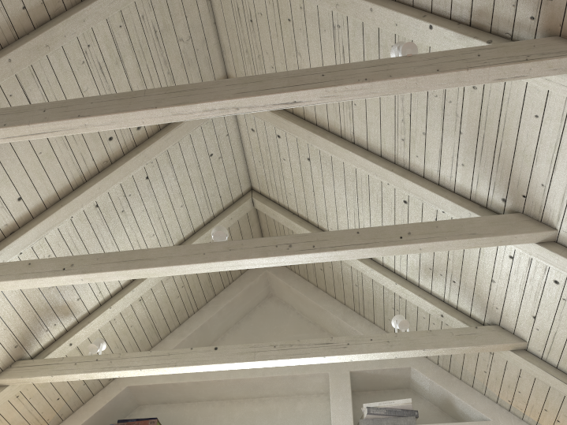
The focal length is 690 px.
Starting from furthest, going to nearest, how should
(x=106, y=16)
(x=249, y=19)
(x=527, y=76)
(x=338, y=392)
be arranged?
(x=338, y=392) → (x=249, y=19) → (x=106, y=16) → (x=527, y=76)

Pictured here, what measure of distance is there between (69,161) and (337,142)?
3.23 ft

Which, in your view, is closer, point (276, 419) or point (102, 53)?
point (102, 53)

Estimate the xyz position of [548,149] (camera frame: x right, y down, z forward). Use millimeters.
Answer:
(726, -167, 1984)

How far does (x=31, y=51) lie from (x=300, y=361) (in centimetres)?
143

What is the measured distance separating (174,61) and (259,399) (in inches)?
64.5

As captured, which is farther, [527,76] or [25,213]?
[25,213]

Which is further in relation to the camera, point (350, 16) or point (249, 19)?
point (249, 19)

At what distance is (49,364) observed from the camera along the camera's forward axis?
275 cm

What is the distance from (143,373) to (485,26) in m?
1.74

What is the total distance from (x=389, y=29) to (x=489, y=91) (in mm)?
334

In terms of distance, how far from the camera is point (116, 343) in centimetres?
318

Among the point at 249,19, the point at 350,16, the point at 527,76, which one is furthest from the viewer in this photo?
the point at 249,19

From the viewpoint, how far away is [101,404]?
3.20 meters

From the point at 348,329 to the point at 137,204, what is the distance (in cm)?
120

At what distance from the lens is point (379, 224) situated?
2.79m

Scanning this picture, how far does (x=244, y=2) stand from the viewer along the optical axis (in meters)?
2.58

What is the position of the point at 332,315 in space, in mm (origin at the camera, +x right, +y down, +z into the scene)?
(243, 510, 3413)

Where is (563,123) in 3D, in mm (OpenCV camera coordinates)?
(730, -227, 1901)

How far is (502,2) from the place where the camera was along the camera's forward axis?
1830 mm

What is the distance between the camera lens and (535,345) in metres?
2.53

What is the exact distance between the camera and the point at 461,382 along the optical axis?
3.05 metres

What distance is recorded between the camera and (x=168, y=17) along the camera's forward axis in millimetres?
2612
